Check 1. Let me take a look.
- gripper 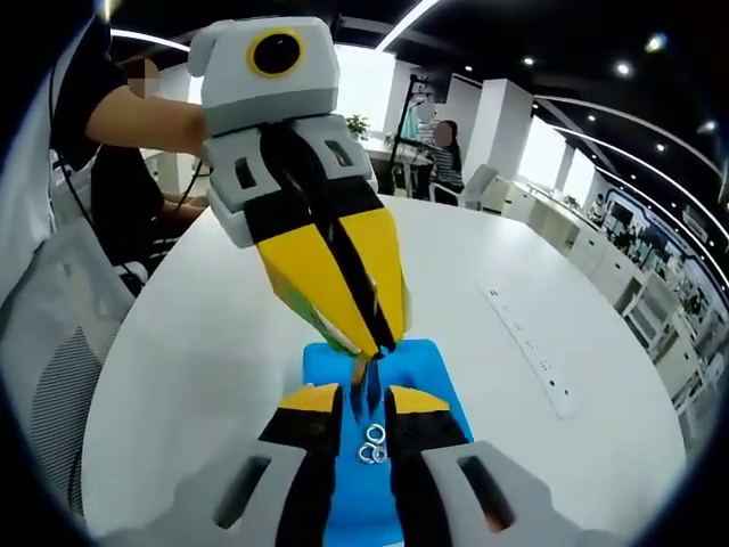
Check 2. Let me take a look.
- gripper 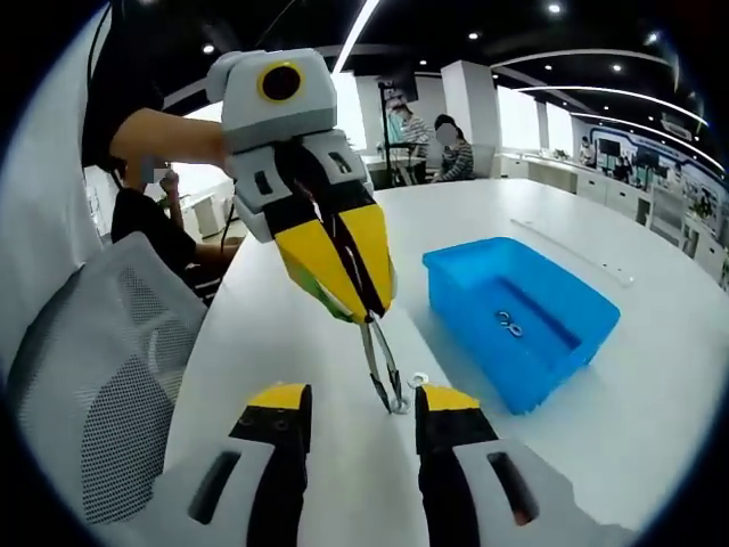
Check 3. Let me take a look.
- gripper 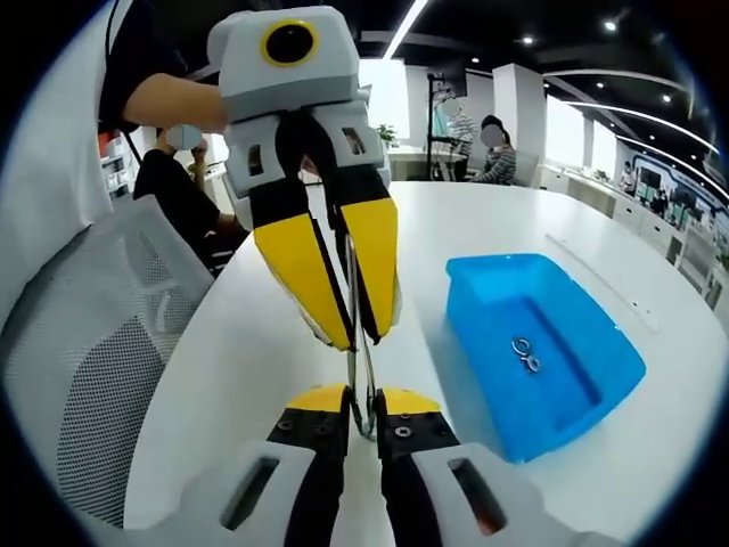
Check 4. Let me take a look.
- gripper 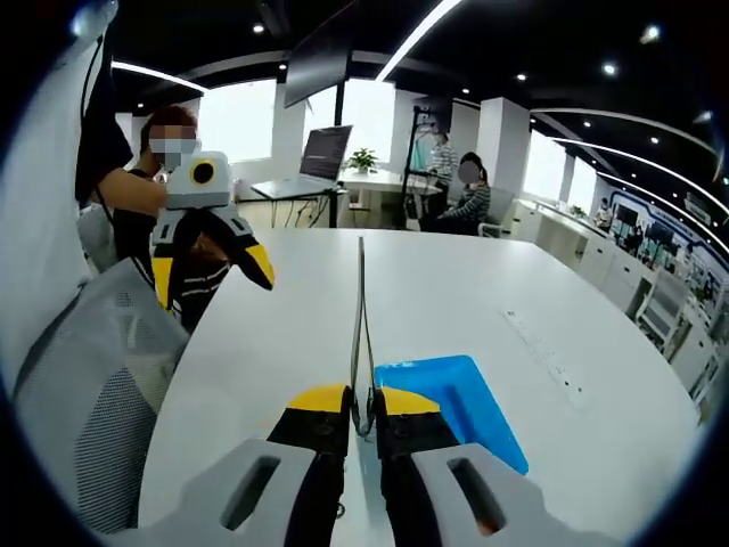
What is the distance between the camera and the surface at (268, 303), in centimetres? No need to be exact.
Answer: about 40 centimetres
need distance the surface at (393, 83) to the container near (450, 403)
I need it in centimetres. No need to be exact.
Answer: about 488 centimetres
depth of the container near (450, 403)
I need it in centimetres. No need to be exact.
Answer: about 26 centimetres
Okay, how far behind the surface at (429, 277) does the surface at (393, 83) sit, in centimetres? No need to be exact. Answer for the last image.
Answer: about 281 centimetres
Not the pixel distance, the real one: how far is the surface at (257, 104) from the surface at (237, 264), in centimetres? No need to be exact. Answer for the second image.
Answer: about 36 centimetres
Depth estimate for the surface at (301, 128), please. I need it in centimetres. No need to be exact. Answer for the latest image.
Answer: about 366 centimetres
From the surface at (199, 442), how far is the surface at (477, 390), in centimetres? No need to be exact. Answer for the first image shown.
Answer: about 29 centimetres
